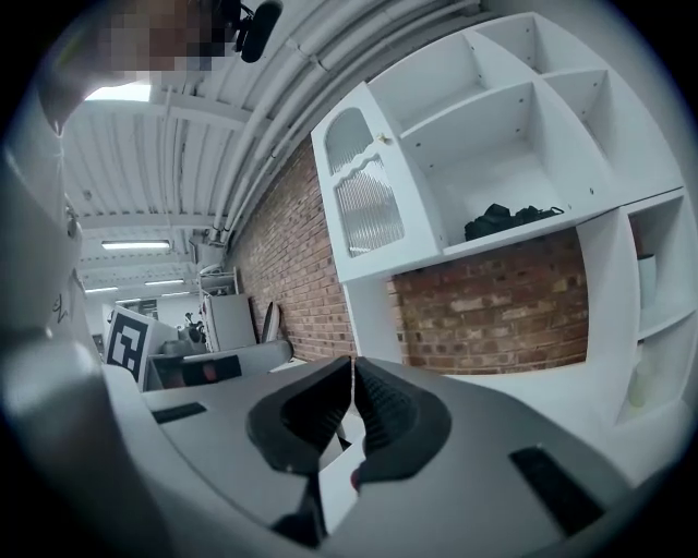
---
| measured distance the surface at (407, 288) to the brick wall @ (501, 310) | 37.6 cm |
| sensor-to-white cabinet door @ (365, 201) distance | 43.0 cm |
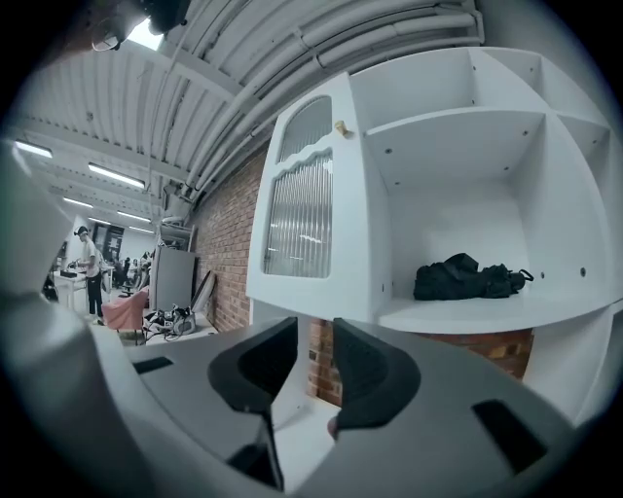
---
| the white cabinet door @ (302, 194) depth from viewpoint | 29.3 cm |
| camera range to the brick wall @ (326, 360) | 51.1 cm |
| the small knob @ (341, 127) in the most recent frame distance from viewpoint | 22.4 cm |
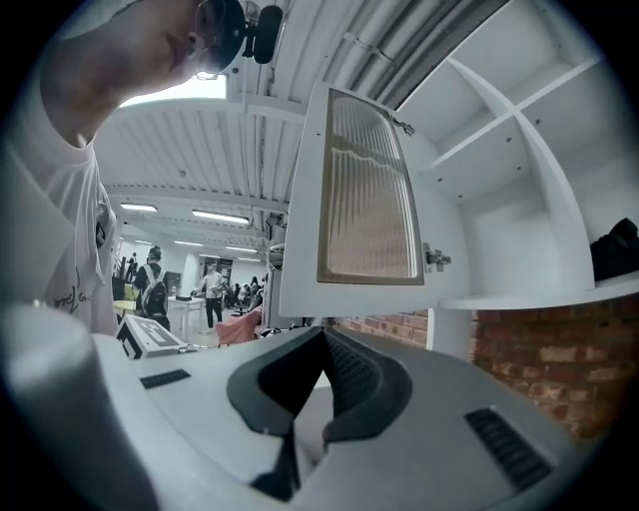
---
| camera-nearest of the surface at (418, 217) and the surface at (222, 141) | the surface at (418, 217) |
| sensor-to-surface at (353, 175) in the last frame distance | 26.1 cm |
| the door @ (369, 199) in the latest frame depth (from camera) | 26.0 cm |
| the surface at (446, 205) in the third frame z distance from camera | 35.9 cm |
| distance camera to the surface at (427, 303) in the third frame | 25.3 cm |
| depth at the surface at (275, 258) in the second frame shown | 30.6 cm |
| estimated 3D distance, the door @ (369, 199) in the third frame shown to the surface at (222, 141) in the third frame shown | 220.3 cm |
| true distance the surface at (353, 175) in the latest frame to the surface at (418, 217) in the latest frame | 17.2 cm |
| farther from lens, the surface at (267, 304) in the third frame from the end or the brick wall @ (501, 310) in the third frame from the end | the surface at (267, 304) in the third frame from the end |
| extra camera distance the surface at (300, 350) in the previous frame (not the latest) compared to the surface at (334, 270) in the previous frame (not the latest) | 25.0 cm |
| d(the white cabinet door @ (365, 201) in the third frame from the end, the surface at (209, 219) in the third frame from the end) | 310.6 cm |
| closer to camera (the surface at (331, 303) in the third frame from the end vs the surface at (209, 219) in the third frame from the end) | the surface at (331, 303) in the third frame from the end |
